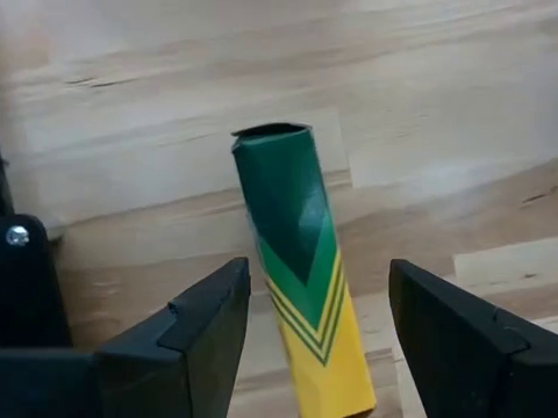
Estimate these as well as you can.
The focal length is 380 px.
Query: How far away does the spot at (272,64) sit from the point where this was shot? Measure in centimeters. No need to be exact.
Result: 19
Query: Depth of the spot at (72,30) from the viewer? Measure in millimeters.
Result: 186
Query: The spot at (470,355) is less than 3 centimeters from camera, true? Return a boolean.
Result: false
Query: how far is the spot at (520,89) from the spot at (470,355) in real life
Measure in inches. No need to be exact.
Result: 7
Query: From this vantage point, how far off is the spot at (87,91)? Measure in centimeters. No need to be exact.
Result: 19
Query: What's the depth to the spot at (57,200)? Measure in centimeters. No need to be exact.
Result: 19
